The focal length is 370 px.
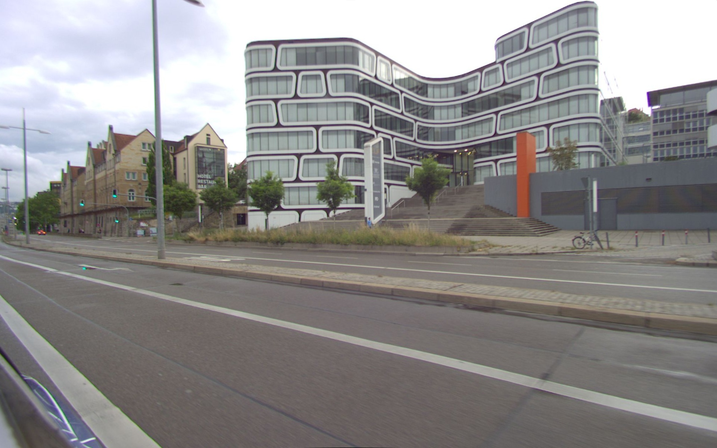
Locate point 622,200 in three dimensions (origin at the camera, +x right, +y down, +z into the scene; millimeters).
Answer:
(23434, -1916, 32424)

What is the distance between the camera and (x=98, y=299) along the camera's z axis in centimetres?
846

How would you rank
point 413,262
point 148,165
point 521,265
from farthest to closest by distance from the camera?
point 148,165
point 413,262
point 521,265

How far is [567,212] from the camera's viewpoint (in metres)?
35.1

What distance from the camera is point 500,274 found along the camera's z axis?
12053 millimetres

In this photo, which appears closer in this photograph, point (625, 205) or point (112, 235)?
point (625, 205)

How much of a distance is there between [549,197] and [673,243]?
1478 centimetres

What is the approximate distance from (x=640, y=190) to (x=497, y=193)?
39.2 ft

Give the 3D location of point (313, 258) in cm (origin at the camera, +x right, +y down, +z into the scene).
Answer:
(-218, 192, 2069)

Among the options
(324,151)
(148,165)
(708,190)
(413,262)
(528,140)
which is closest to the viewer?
(413,262)

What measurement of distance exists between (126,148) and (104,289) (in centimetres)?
7287

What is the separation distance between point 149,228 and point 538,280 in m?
66.1

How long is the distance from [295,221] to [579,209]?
31.7m

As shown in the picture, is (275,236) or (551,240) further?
(275,236)

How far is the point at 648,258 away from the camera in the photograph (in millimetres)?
15973

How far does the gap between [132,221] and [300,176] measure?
1352 inches

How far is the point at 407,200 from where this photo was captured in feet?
182

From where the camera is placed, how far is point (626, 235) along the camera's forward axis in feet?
90.7

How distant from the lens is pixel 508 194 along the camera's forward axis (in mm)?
38502

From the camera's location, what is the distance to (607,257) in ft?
57.1

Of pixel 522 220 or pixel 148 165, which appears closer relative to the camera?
pixel 522 220

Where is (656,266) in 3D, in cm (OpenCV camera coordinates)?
(1117, 155, 1372)

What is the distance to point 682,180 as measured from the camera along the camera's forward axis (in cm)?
2984
